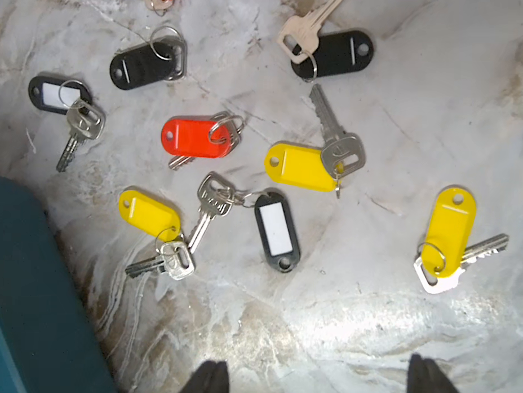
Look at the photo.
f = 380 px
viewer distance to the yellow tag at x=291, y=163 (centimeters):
23
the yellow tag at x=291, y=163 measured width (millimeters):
23
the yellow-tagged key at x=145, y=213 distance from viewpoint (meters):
0.25
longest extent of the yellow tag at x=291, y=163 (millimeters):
40
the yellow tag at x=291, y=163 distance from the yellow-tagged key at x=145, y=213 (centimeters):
11
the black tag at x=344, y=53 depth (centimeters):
22
